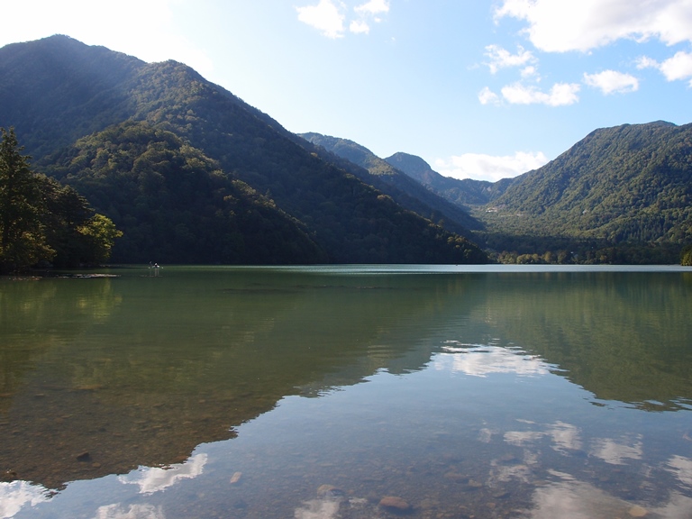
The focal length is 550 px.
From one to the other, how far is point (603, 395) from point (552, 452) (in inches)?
165

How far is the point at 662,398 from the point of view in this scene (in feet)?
34.9

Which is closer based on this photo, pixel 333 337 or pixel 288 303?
pixel 333 337

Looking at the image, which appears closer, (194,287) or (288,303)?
(288,303)

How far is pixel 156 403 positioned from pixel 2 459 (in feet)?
9.60

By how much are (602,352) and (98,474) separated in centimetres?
1408

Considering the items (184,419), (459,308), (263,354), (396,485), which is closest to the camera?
(396,485)

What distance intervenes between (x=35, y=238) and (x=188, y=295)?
33821mm

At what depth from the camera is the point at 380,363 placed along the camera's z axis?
45.9ft

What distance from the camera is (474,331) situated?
67.9 ft

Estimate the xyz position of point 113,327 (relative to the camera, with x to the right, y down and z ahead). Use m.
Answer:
(-8.38, 2.45, 19.70)

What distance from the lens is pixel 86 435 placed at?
7.79 m

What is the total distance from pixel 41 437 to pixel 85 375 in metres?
4.39

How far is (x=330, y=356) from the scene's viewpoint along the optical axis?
1473 cm

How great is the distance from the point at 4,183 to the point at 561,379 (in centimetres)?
6165

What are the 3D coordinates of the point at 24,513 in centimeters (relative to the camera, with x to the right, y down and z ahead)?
(-329, 260, 561)

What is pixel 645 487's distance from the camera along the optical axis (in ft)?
20.8

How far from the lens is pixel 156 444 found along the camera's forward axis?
7.57 meters

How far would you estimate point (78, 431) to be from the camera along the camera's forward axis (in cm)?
797

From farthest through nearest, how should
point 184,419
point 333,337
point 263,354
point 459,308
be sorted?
1. point 459,308
2. point 333,337
3. point 263,354
4. point 184,419

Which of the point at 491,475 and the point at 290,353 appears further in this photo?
the point at 290,353

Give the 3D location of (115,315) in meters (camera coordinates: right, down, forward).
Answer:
(-9.81, 2.40, 23.33)

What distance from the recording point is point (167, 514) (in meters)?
5.68
